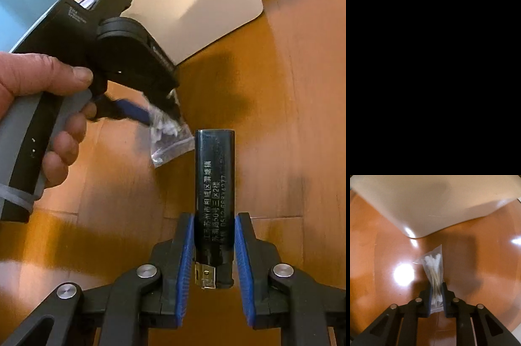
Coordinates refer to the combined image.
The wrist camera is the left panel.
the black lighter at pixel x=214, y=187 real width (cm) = 1.9
